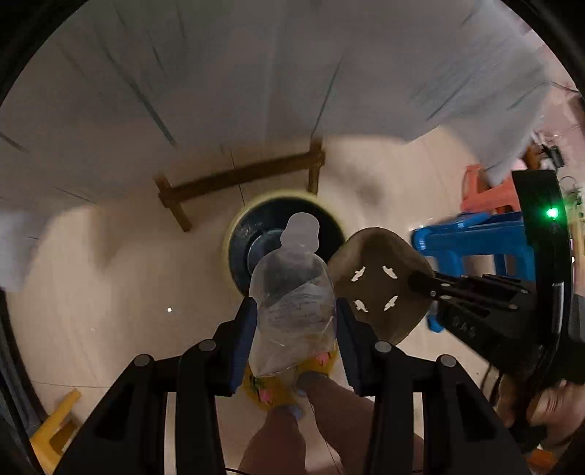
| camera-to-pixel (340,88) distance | 5.4in. |
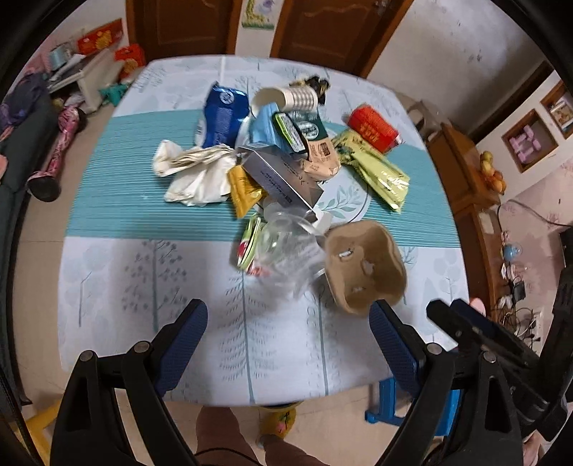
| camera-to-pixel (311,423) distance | 28.9in. |
